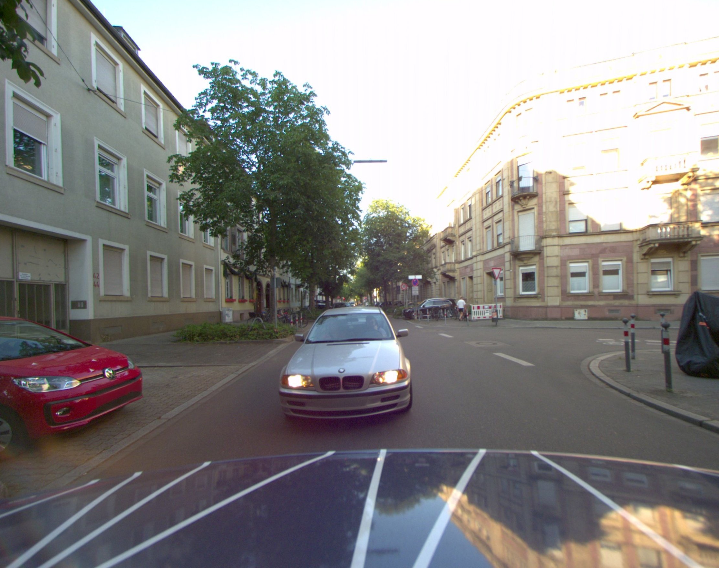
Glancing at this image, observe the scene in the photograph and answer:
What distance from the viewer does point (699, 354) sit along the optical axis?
4.65 meters

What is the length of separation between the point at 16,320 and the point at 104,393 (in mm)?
8840

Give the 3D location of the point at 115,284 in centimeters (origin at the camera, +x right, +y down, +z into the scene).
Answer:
(-958, 6, 1262)

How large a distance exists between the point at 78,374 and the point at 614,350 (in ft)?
40.0

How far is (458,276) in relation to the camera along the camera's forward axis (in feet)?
94.1

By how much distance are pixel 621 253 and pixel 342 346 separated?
1868 cm

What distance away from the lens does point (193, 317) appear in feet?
58.1

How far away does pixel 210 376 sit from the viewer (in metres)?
7.15

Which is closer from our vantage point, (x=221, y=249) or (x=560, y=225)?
(x=560, y=225)

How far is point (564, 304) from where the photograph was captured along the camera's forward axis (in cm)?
1656

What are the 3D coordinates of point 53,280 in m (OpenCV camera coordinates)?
(-10.04, -0.06, 10.69)

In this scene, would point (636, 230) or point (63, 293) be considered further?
point (636, 230)

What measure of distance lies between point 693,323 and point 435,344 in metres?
6.68

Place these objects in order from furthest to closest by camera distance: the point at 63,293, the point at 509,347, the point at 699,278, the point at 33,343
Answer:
the point at 699,278, the point at 63,293, the point at 509,347, the point at 33,343

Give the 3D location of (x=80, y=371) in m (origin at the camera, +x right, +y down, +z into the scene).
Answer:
(-3.49, 1.13, 3.98)

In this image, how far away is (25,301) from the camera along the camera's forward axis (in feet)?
32.1

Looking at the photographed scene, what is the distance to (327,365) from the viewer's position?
3.90 m

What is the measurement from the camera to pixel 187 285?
17636 millimetres

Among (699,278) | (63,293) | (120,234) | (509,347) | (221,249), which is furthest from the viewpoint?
(221,249)

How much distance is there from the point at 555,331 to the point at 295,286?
39790 mm

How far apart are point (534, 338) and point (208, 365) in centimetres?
1144

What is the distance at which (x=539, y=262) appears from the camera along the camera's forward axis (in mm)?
17222
